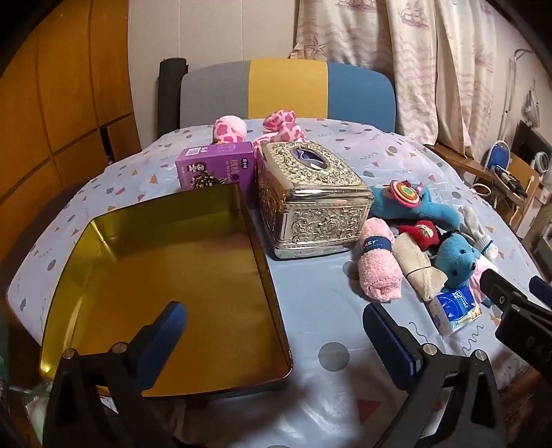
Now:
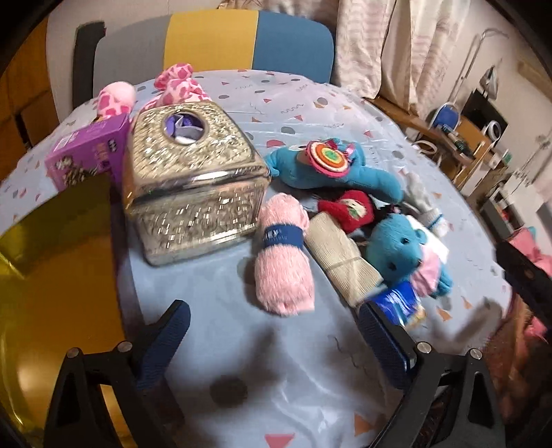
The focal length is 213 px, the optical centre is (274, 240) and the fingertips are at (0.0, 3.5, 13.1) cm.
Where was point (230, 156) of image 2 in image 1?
[349, 181]
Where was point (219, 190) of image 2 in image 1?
[343, 201]
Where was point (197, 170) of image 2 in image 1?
[331, 186]
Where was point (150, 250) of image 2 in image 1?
[285, 241]
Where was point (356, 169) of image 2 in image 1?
[425, 203]
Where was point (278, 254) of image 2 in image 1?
[377, 253]
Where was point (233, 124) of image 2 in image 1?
[342, 162]
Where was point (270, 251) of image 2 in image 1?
[372, 252]
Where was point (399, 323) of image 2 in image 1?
[461, 313]
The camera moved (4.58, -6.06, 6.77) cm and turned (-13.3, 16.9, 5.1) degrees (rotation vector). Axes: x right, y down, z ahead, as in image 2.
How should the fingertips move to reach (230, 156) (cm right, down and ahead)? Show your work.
Same point in image 1: (349, 181)
Lens distortion: too large to triangulate
Depth by eye: about 15.2 cm
Right of the camera: about -3.4 cm
Down from the camera: about -6.5 cm
Offset = (right, down, depth) - fingertips = (-3.4, -6.5, 15.2) - (0.0, 3.5, 13.1) = (-3.4, -10.0, 2.1) cm
If I closed now, would that point be between the fingertips? no
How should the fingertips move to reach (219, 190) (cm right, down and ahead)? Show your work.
Same point in image 1: (343, 201)
Lens distortion: too large to triangulate
Depth by eye: about 15.0 cm
Right of the camera: about -4.0 cm
Down from the camera: about -3.7 cm
Offset = (right, down, depth) - fingertips = (-4.0, -3.7, 15.0) - (0.0, 3.5, 13.1) = (-4.0, -7.2, 1.9) cm
If I closed now, would that point be between the fingertips? no
